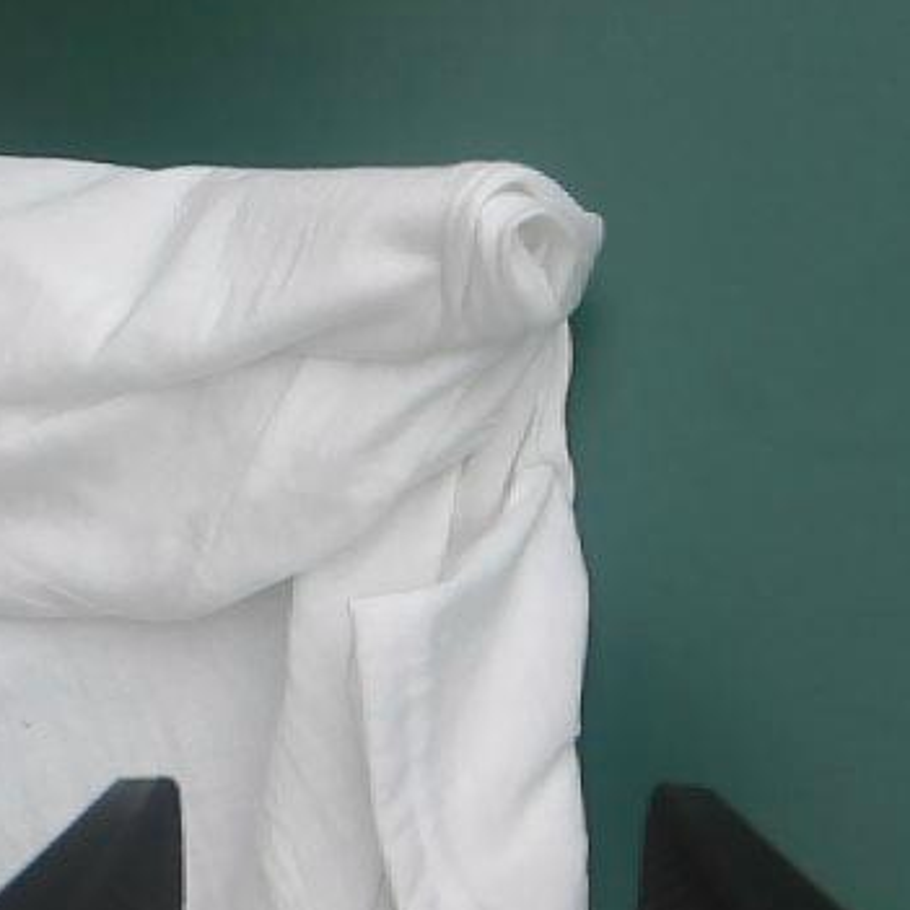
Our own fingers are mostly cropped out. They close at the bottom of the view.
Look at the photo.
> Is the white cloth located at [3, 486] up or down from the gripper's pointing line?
down
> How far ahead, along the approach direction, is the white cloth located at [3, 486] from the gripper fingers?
0.206 m
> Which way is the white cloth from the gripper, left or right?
left
